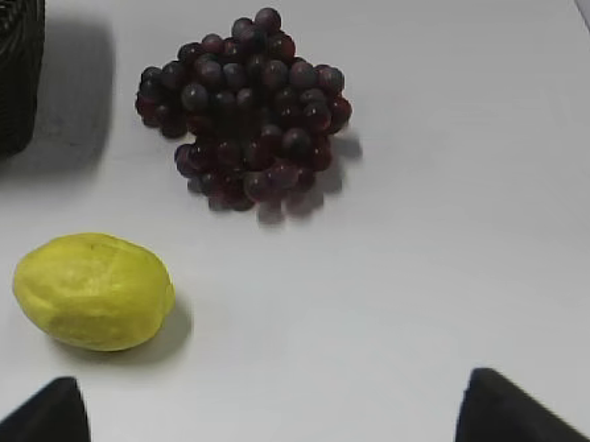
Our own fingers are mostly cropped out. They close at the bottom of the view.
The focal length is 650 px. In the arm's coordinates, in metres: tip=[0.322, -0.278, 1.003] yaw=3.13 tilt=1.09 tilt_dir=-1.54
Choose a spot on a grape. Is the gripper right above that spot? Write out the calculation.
Grape: pixel (250, 111)
Where the gripper would land: below the image
Error right in the image ≈ -0.026 m
Error up in the image ≈ 0.307 m
Image right, in the arm's axes = (cos(yaw), sin(yaw)) = (cos(3.13), sin(3.13)) = (-1.000, 0.012)
Image up, in the arm's axes = (-sin(yaw), cos(yaw)) = (-0.012, -1.000)
Move = error right × image right + error up × image up = -0.026 × (-1.000, 0.012) + 0.307 × (-0.012, -1.000) = (0.022, -0.307) m
New position = tip + move = (0.322, -0.278) + (0.022, -0.307) = (0.344, -0.585) m
Distance to move = √(0.022² + (-0.307)²) = 0.308 m
Lined up (within 0.02 m)? 0.308 ≥ 0.02, so no
